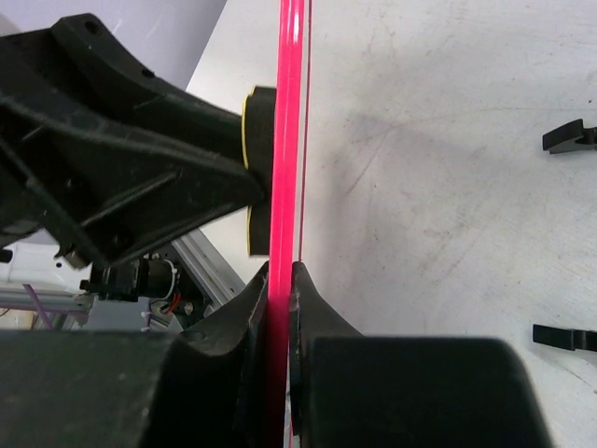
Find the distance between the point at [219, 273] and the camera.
Looks like 54.6 centimetres.

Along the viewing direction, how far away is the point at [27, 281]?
About 46.3 centimetres.

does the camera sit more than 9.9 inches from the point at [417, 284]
yes

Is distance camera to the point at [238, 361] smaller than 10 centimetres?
yes

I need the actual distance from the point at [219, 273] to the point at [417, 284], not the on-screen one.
I'd say 30.6 centimetres.

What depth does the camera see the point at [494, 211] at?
It's 31.2 centimetres away.

